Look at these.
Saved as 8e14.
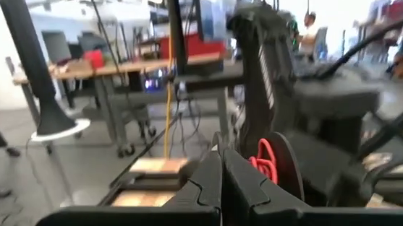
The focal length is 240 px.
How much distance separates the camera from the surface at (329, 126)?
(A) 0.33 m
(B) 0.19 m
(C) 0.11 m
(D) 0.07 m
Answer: (B) 0.19 m
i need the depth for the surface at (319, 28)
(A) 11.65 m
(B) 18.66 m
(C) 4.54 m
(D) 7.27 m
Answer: (C) 4.54 m
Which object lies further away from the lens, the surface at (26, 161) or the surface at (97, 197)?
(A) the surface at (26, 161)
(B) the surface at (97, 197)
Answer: (A) the surface at (26, 161)
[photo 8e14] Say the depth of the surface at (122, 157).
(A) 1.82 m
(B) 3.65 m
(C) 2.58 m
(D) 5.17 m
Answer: (C) 2.58 m
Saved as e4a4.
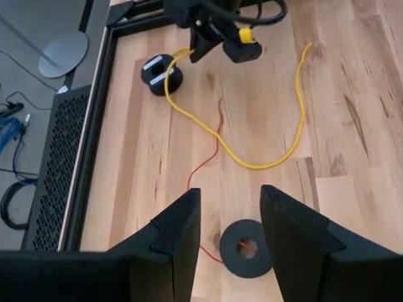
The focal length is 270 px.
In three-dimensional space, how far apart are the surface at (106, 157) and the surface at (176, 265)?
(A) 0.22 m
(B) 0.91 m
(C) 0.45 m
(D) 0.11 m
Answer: (C) 0.45 m
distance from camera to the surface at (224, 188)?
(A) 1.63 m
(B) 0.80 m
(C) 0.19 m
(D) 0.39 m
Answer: (D) 0.39 m
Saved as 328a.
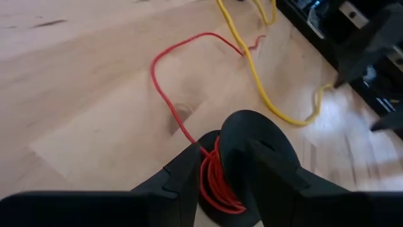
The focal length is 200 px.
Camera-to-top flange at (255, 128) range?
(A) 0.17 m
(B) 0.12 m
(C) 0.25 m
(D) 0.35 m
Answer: (B) 0.12 m
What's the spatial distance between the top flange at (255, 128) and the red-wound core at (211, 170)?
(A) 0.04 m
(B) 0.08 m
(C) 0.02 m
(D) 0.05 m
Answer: (A) 0.04 m
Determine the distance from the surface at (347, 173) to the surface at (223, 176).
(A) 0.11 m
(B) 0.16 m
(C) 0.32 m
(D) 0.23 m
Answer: (D) 0.23 m
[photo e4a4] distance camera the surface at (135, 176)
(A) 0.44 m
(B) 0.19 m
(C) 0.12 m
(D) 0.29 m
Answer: (A) 0.44 m
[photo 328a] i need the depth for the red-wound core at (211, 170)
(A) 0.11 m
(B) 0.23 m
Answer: (A) 0.11 m
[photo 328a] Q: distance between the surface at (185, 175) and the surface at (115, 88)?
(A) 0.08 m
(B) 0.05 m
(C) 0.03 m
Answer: (A) 0.08 m
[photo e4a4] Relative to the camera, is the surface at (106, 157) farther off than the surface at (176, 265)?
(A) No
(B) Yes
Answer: (B) Yes
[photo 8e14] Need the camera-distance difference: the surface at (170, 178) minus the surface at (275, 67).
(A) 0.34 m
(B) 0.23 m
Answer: (A) 0.34 m
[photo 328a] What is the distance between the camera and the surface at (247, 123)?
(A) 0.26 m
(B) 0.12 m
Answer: (B) 0.12 m
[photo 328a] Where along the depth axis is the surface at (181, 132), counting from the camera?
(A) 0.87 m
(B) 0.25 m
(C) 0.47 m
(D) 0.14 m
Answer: (D) 0.14 m
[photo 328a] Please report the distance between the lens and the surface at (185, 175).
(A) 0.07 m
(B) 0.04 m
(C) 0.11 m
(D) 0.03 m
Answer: (A) 0.07 m
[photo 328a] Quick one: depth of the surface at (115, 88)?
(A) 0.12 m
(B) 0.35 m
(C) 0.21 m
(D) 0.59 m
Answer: (A) 0.12 m
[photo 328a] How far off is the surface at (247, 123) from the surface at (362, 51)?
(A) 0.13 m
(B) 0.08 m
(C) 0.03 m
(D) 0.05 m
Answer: (A) 0.13 m
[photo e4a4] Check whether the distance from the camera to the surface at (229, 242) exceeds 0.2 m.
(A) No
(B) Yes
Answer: (B) Yes
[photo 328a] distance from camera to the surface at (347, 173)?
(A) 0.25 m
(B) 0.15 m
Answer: (A) 0.25 m
